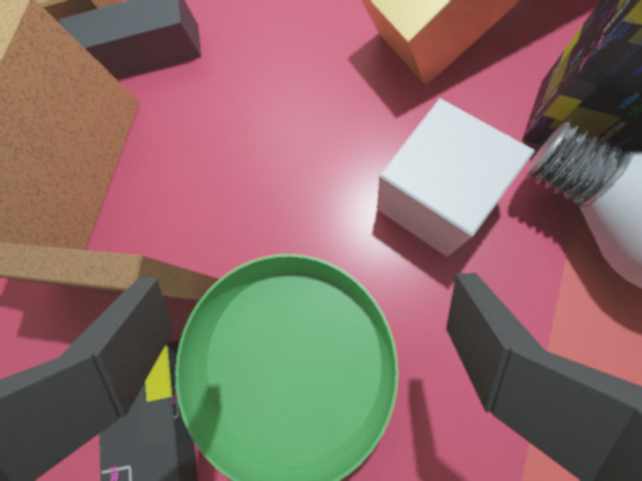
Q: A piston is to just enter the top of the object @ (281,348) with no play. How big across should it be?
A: 9.3 centimeters
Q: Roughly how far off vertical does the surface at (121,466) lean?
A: 90°
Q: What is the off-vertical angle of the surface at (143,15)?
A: 90°
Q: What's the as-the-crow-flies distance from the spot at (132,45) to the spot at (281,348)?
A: 19.4 centimeters
